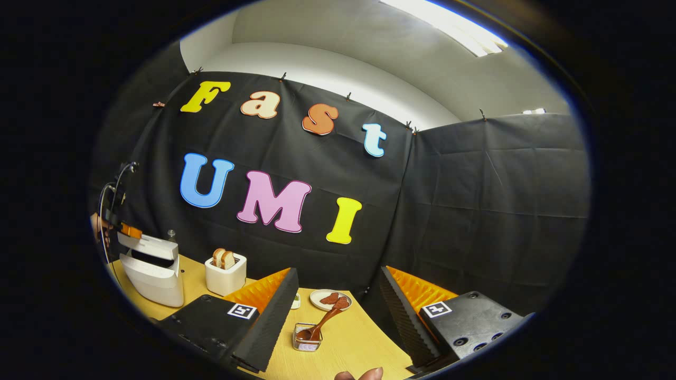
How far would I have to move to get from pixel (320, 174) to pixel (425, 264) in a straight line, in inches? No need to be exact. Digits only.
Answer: 34
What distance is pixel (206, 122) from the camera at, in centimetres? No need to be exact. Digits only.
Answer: 68
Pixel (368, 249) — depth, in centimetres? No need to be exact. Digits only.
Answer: 105
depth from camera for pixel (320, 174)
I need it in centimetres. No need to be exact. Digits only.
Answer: 96
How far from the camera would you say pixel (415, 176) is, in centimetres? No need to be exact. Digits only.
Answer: 116
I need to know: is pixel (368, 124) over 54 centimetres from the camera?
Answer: yes
